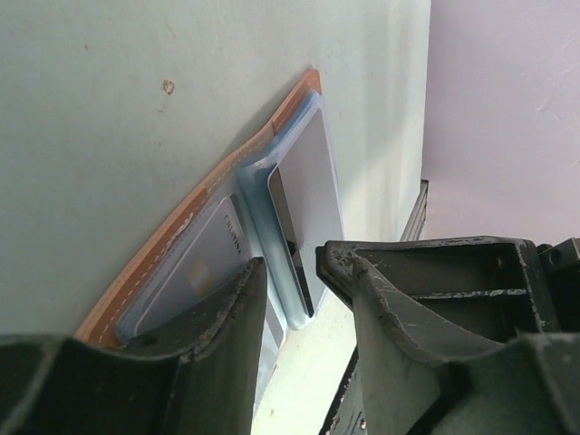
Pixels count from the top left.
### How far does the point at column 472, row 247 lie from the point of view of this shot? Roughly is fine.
16 centimeters

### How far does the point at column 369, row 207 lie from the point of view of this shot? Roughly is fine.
33 centimeters

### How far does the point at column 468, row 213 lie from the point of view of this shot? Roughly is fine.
69 centimeters

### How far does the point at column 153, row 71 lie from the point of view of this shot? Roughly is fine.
10 centimeters

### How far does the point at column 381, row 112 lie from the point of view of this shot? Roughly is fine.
33 centimeters

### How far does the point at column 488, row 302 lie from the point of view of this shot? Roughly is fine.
15 centimeters

